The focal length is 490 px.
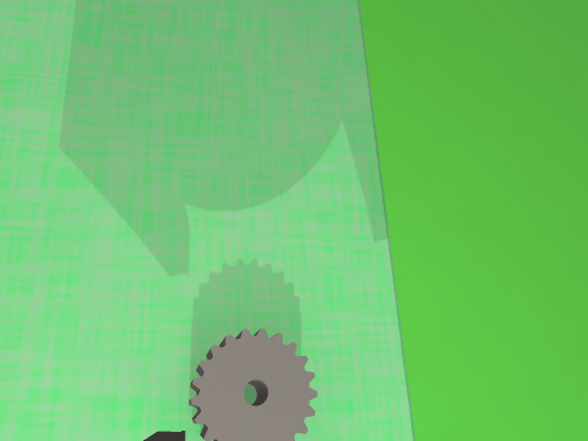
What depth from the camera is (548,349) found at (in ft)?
3.09

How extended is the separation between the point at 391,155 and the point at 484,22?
51.0 centimetres

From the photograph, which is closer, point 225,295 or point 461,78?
point 225,295

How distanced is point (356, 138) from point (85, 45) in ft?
0.37

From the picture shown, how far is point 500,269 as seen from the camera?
982 mm

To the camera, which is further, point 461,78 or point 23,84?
point 461,78

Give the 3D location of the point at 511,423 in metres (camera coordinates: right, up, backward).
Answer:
(0.390, -0.364, -0.871)

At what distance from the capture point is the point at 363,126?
20.5 centimetres

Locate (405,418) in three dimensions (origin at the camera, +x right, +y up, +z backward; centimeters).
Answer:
(3.8, -6.7, -16.5)

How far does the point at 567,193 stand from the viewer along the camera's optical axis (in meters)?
1.10

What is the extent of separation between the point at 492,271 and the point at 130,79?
36.49 inches

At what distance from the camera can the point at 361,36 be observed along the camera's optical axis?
22.3 centimetres

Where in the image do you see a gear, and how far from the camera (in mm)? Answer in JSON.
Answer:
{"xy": [270, 387], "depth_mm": 139}

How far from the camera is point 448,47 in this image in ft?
3.86

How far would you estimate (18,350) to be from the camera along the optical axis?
0.15 meters

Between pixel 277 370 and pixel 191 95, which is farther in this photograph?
pixel 191 95

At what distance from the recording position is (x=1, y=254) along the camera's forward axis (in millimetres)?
154

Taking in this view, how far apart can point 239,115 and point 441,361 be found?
2.642 ft
